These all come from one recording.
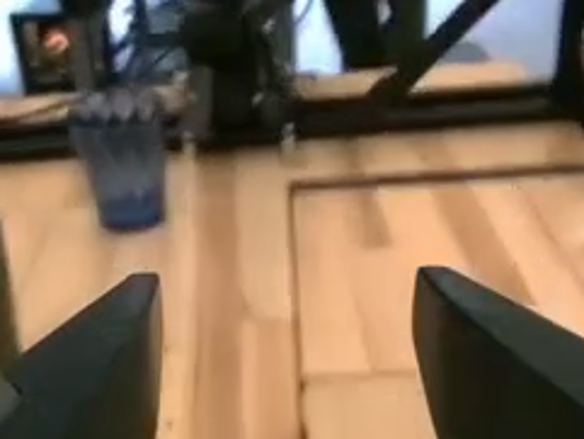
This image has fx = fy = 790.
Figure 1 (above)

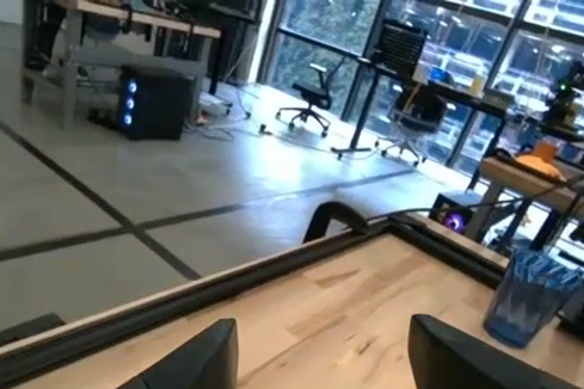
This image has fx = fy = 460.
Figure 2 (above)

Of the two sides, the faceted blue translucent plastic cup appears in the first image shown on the left.
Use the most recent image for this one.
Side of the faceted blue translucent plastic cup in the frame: right.
